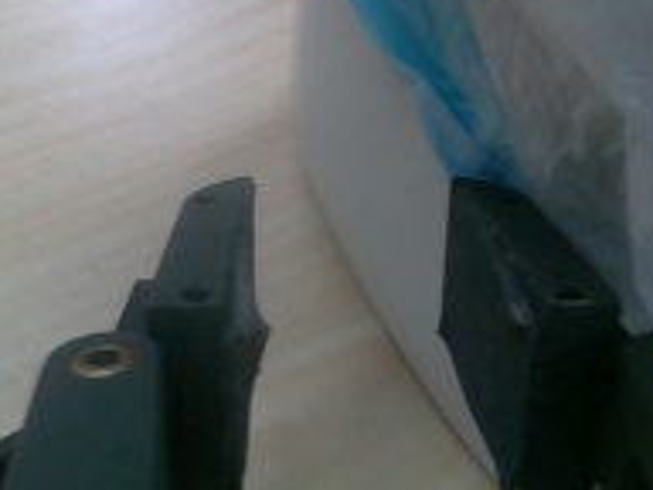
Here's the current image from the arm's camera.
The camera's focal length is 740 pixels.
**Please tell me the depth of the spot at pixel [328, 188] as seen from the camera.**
18 centimetres.

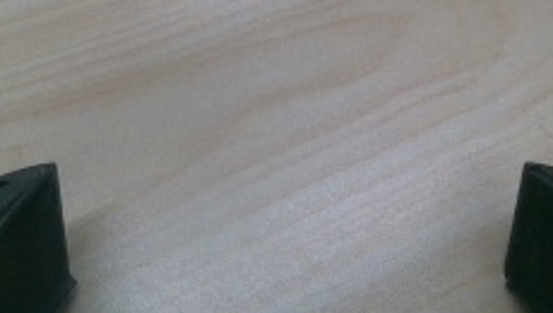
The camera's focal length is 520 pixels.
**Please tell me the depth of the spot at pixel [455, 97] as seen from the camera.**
13 centimetres.

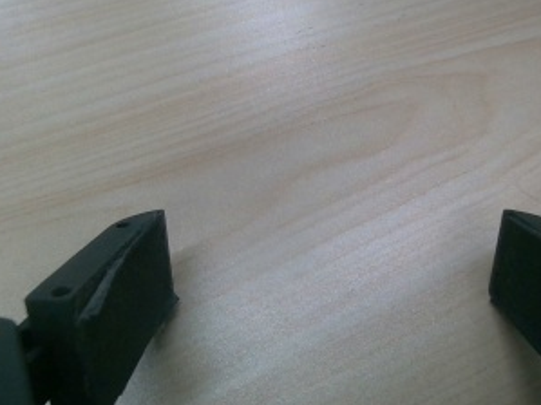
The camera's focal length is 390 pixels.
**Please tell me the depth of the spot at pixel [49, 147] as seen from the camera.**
14 centimetres.

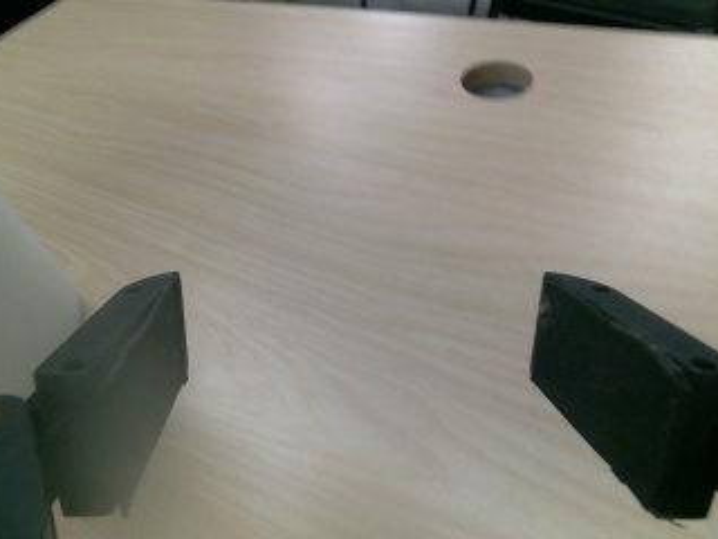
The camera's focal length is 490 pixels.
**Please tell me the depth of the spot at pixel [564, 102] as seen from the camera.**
34 centimetres.

